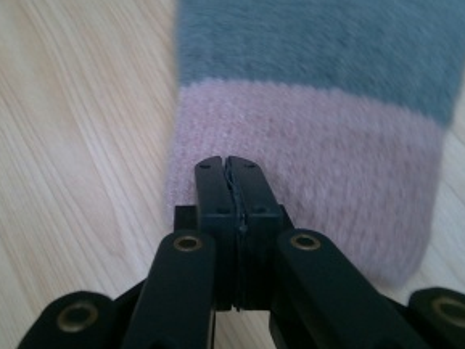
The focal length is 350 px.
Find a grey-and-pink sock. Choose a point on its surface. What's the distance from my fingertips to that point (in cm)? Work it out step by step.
Where the fingertips would meet: pixel (221, 181), depth ≈ 11.2 cm
Grey-and-pink sock: pixel (324, 52), depth ≈ 10.5 cm
Ahead = object depth − fingertip depth = 10.5 − 11.2 = -0.7 cm
Right of the fingertips ≈ 3.0 cm
Down from the fingertips ≈ -3.9 cm
Total distance = √(ahead² + right² + down²) = √((-0.7)² + 3.0² + (-3.9)²) = 5.0 cm
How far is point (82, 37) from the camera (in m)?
0.141
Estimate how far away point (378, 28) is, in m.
0.123
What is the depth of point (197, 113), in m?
0.115
